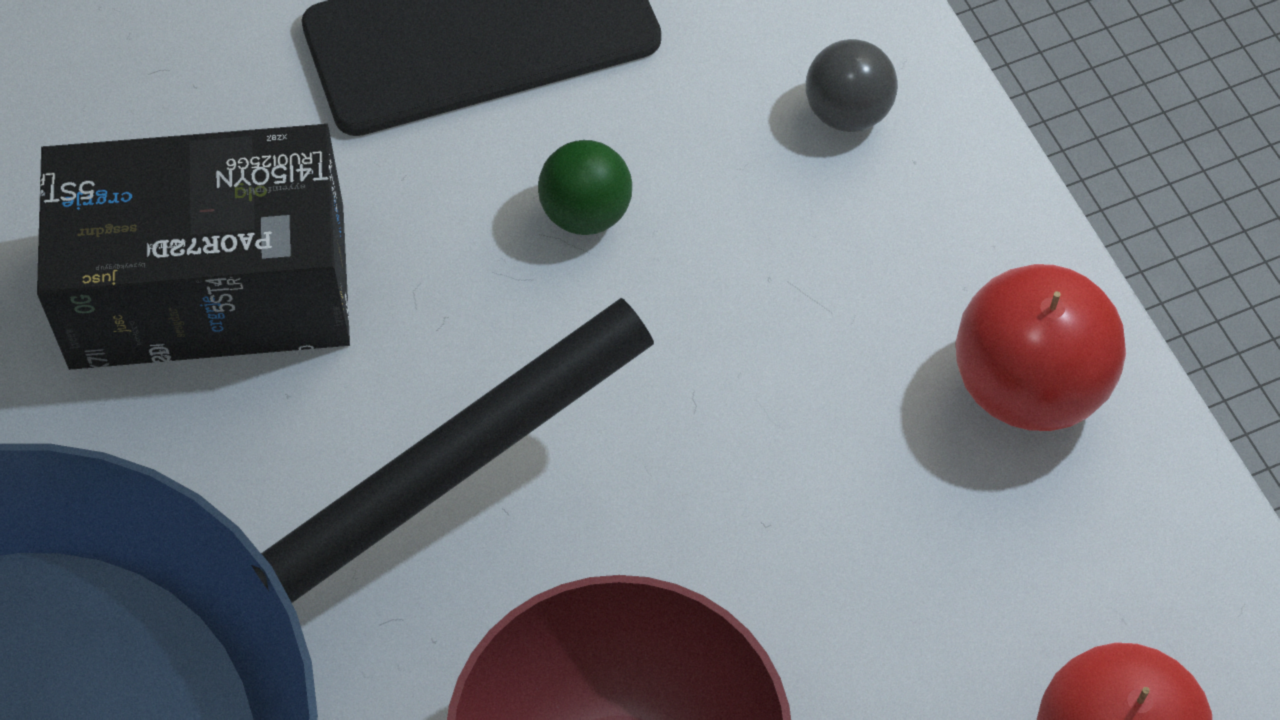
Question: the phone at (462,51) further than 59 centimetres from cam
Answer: Yep

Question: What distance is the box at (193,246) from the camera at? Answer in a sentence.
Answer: The scene depth at the box at (193,246) is 90.6 centimetres.

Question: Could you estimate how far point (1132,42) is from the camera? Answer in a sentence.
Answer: The range from the camera to point (1132,42) is 205.1 centimetres.

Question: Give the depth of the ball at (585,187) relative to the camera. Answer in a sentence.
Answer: Seen from the camera, the ball at (585,187) lies at a depth of 95.1 centimetres.

